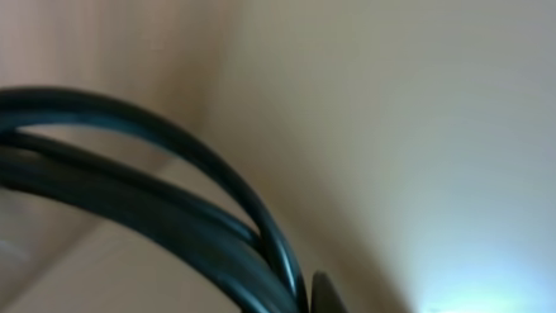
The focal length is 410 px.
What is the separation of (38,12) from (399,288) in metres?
0.85

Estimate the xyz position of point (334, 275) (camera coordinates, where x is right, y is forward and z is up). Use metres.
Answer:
(0.143, 1.018, -0.295)

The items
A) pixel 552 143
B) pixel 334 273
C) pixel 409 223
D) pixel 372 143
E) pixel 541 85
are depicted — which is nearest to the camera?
pixel 541 85

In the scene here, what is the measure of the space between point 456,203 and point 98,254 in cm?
71.3

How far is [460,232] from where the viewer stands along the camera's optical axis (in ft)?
2.15

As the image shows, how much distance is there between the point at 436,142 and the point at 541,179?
0.14 metres

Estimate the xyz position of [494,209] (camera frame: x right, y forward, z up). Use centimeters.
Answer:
(31.2, 57.5, -7.7)

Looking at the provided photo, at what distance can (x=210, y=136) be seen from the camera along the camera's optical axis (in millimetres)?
948

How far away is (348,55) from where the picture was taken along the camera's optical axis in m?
0.54

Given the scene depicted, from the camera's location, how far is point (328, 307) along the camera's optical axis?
7.3 cm

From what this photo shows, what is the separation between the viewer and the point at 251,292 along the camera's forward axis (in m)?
0.07

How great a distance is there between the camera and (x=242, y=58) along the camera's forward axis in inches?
27.08

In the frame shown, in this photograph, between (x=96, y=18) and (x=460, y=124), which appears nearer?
(x=96, y=18)

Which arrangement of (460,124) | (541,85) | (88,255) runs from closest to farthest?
(541,85) → (460,124) → (88,255)

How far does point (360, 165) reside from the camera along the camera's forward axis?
69.1 cm

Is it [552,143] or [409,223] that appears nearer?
[552,143]

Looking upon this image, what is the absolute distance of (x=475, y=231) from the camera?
630 mm

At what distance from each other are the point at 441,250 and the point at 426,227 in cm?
6.1

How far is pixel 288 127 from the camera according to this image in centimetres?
74.0

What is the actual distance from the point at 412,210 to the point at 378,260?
0.23 m

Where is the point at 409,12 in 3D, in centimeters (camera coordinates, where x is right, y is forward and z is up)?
(14.8, 44.8, 16.2)

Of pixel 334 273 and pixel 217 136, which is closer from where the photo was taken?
pixel 217 136

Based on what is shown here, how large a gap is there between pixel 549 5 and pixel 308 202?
0.60m
